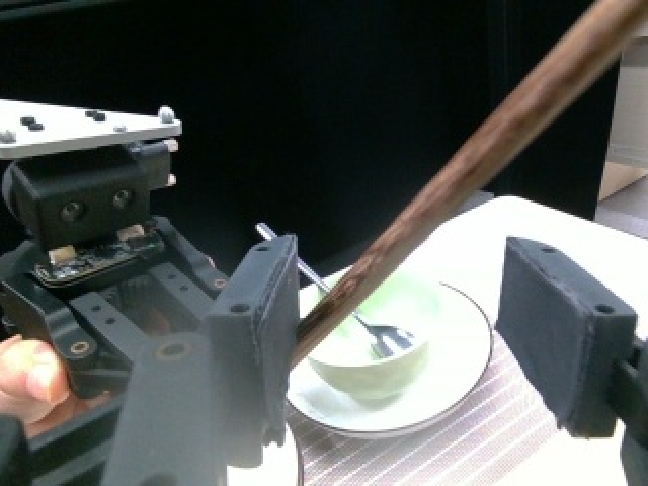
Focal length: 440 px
Prompt: How far into the scene is the small green bowl located at column 365, row 375, counting from the camera?
Response: about 11.9 in

Prompt: How far into the scene is the surface at column 290, row 98, counting from the camera?
Response: about 52.4 in

Prompt: How far into the scene is the surface at column 5, row 86, counting from the camera?
Response: about 39.4 in

Prompt: How far into the scene is the surface at column 333, row 252, counting from the camera?
Response: about 63.9 in

Prompt: How far into the scene is the saucer located at column 460, row 355, counting from the camera?
Response: about 13.9 in

Prompt: How far into the scene is the surface at column 426, row 248, counting from the camera?
Response: about 21.3 in

Prompt: Which is closer: the surface at column 47, row 304, the surface at column 383, row 55?
Response: the surface at column 47, row 304

Prompt: What's the camera's distance to the surface at column 570, row 252?
Response: about 18.2 in

